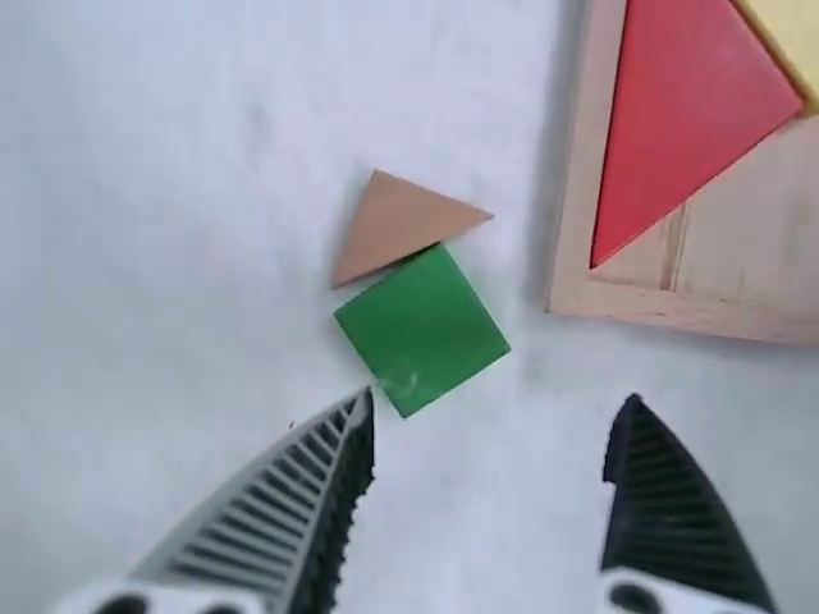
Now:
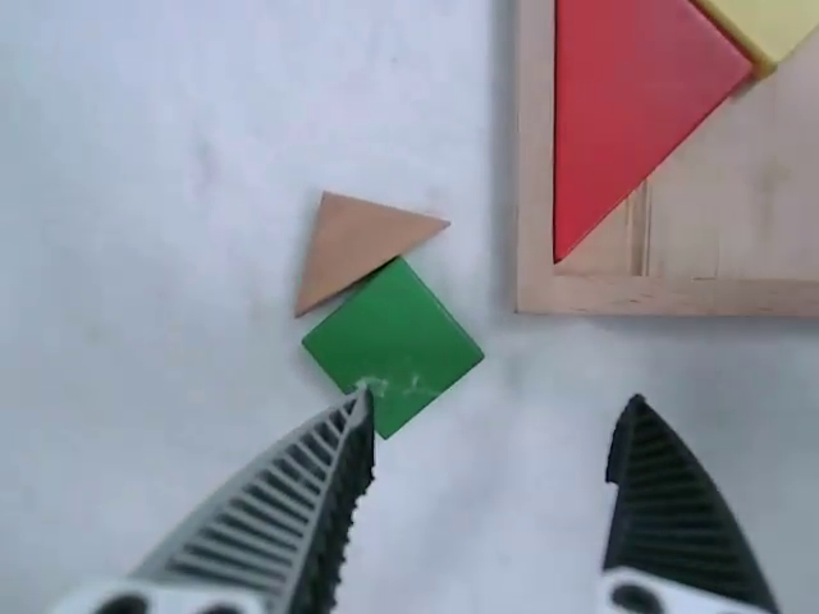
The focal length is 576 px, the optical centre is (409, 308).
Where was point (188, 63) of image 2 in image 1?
[254, 25]
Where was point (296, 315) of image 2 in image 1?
[331, 287]
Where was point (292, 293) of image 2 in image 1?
[328, 266]
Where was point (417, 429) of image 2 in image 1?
[434, 412]
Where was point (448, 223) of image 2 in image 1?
[492, 215]
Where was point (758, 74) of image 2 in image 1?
[806, 113]
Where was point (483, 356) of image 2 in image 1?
[509, 349]
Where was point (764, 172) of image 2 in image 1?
[798, 206]
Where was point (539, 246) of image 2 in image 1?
[577, 250]
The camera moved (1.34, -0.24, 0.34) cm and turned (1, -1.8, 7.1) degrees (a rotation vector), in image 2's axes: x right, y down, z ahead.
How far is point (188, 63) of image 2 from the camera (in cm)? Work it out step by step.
Match in image 1: (254, 25)
Lens distortion: small
Without the rotation = (254, 25) rotated by (-1, 1.8, -7.1) degrees = (242, 60)
Disparity in x = 242 - 188 = 54 px
Pixels from centre = 242 - 409 = -167 px
Depth = (focal length · move right - pixels from centre · move ahead) / disparity = (576 · 1.34 - (-167) · 0.34) / 54 = (771.84 - (-56.78)) / 54 = 828.62 / 54 = 15.3 cm
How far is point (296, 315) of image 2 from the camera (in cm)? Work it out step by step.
Match in image 1: (331, 287)
Lens distortion: small
Without the rotation = (331, 287) rotated by (-1, 1.8, -7.1) degrees = (348, 306)
Disparity in x = 348 - 296 = 52 px
Pixels from centre = 348 - 409 = -61 px
Depth = (focal length · move right - pixels from centre · move ahead) / disparity = (576 · 1.34 - (-61) · 0.34) / 52 = (771.84 - (-20.74)) / 52 = 792.58 / 52 = 15.2 cm
